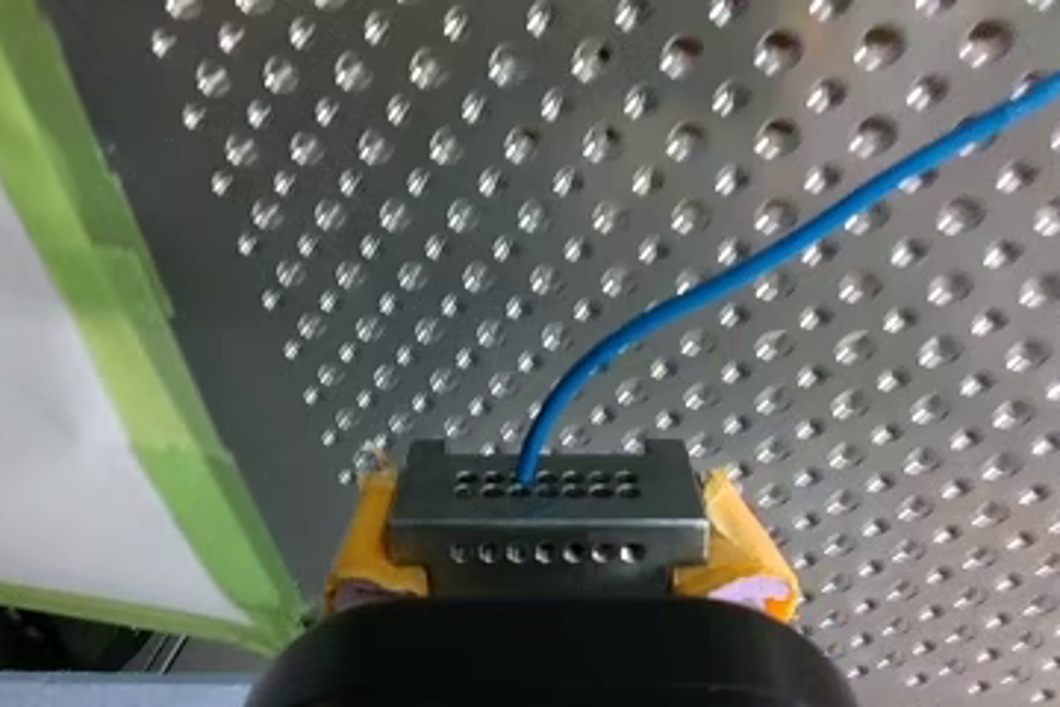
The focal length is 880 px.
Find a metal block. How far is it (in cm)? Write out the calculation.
Position in the image: (590, 534)
Edge pixels: (393, 518), (705, 518)
Size in pixels = 705 - 393 = 312 px
True size ≈ 4.0 cm
Depth = focal length * true size / size in pixels = 880 * 4.0 / 312 = 11.3 cm
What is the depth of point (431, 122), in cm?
22.3
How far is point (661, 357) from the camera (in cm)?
25.3
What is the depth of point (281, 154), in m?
0.242
